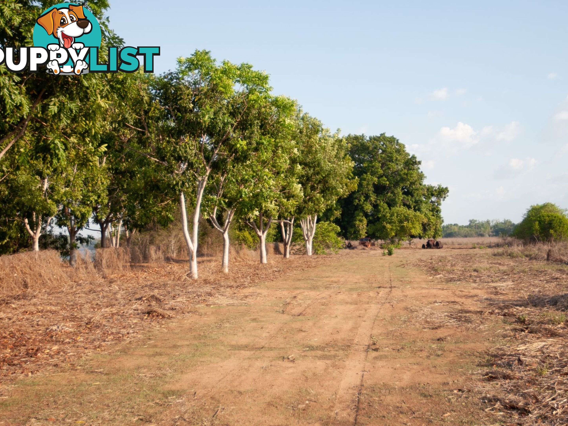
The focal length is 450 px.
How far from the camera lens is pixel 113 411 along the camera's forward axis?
4.77 m

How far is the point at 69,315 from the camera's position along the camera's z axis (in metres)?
9.64

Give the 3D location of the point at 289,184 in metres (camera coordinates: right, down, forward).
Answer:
(0.33, -1.57, 24.92)

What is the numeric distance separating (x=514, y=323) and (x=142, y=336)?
6905mm

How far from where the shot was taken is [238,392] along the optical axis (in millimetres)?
5266

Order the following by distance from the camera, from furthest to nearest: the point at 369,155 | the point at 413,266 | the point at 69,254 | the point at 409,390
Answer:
1. the point at 369,155
2. the point at 69,254
3. the point at 413,266
4. the point at 409,390

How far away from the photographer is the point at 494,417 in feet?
14.4

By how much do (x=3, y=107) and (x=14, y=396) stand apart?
220 inches

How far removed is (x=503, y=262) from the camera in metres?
23.7

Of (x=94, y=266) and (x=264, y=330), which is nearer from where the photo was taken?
(x=264, y=330)

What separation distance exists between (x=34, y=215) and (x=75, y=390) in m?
26.0

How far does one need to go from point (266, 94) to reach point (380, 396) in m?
13.4

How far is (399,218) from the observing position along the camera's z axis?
45920 millimetres

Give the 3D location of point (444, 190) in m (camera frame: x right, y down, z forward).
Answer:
(18.53, -2.63, 51.65)

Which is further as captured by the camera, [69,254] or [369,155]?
[369,155]

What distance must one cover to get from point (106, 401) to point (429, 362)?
4108 millimetres

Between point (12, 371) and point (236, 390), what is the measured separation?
3243mm

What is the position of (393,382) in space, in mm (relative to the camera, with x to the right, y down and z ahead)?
(1326, 2053, 5463)

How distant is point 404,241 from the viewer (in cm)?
5351

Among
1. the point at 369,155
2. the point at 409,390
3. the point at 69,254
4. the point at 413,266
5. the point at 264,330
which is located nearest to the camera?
the point at 409,390

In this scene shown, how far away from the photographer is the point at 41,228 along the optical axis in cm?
3142

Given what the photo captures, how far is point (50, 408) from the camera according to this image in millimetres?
4913

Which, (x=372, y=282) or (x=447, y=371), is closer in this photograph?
(x=447, y=371)
